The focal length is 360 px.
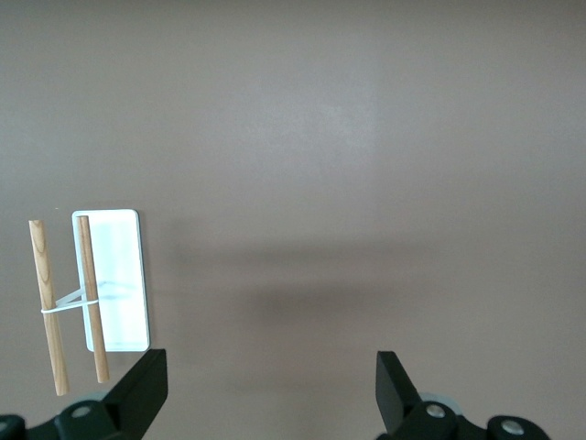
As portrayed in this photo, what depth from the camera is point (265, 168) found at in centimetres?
55.0

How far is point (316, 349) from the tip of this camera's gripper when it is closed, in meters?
0.455

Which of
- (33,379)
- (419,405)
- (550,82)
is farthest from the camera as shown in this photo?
(33,379)

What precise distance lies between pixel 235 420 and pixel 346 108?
0.555 meters

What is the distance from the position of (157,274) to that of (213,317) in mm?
116

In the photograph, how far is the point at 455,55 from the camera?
513 millimetres

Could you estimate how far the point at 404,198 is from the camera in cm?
54.8

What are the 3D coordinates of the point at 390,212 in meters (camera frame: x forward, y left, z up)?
(0.552, -0.147, 0.018)

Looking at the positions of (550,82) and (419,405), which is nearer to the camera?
(419,405)

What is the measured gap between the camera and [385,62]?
519 millimetres

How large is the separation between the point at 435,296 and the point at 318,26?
1.484ft

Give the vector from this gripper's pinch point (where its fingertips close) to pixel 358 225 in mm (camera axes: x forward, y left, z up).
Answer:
(393, -109, 59)

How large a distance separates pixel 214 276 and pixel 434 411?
50.9cm

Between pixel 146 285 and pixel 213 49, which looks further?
pixel 146 285

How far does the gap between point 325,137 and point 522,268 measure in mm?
372

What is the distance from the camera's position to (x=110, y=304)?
1.937 feet

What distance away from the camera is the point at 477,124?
0.526 meters

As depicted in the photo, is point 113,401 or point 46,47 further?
point 46,47

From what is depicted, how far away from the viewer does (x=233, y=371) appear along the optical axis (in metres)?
0.605

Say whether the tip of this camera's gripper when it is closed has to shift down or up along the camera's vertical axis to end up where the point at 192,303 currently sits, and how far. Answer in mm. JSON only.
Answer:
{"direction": "down", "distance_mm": 71}

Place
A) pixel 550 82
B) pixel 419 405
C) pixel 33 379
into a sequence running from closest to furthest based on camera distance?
pixel 419 405 → pixel 550 82 → pixel 33 379

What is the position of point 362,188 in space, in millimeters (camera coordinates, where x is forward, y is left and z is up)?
(548, -102, 55)

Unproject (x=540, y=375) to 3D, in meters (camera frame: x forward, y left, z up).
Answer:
(0.581, -0.405, -0.250)

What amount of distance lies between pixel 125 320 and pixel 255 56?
475mm

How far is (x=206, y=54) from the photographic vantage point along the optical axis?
0.529 metres

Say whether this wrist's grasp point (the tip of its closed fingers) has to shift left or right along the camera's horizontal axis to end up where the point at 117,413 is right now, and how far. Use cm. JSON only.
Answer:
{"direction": "left", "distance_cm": 4.7}

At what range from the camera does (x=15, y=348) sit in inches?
24.30
